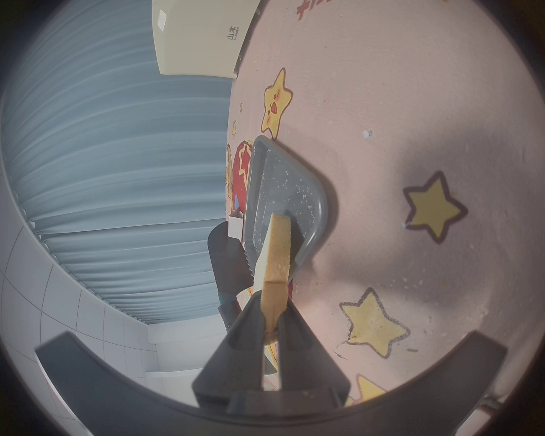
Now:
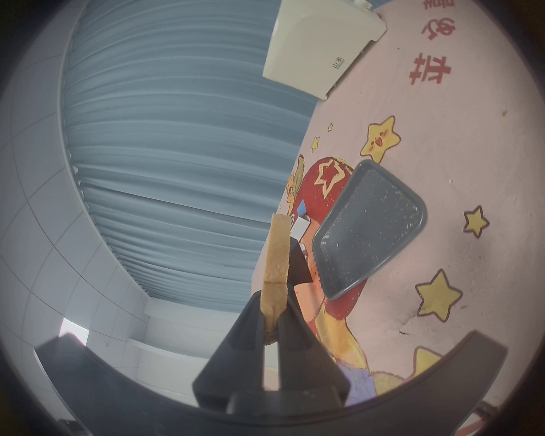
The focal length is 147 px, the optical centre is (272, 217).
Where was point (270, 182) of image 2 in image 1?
[221, 176]
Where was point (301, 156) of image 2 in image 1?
[228, 145]
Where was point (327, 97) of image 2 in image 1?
[237, 74]
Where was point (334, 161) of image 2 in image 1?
[246, 145]
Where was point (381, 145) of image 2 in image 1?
[276, 111]
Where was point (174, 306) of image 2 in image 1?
[174, 325]
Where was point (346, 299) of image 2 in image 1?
hidden
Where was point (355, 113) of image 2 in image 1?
[254, 82]
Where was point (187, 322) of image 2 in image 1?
[192, 335]
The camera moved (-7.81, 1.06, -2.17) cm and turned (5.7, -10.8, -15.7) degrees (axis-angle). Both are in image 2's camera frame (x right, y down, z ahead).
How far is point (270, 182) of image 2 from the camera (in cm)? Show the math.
In image 1: (221, 176)
Lens distortion: small
With the camera's turn undone = (221, 176) rotated by (-5.7, 10.8, 15.7) degrees = (261, 185)
Parallax in x = 261 - 270 = -9 px, too small to triangulate
Depth by eye: about 104.9 cm
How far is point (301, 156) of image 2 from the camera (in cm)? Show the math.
In image 1: (228, 145)
Lens distortion: too large to triangulate
Depth by eye: about 39.9 cm
